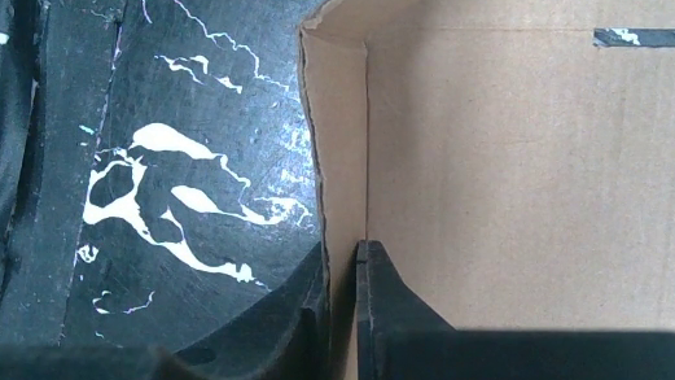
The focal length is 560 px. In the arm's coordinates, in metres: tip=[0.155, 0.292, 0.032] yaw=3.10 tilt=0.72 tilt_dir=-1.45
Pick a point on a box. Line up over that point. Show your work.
Box: at (634, 187)
Where the gripper would land: (354, 236)
Error right in the picture ≈ 0.076 m
Error up in the picture ≈ 0.017 m
Picture right, in the arm's axes = (cos(yaw), sin(yaw)) = (cos(3.10), sin(3.10)) = (-0.999, 0.042)
Picture up, in the arm's axes = (-sin(yaw), cos(yaw)) = (-0.042, -0.999)
Move = error right × picture right + error up × picture up = 0.076 × (-0.999, 0.042) + 0.017 × (-0.042, -0.999) = (-0.077, -0.014) m
Target = tip + move = (0.155, 0.292) + (-0.077, -0.014) = (0.078, 0.278) m
Length of the move = √((-0.077)² + (-0.014)²) = 0.078 m
Lined up already (within 0.02 m)? 0.078 ≥ 0.02, so no
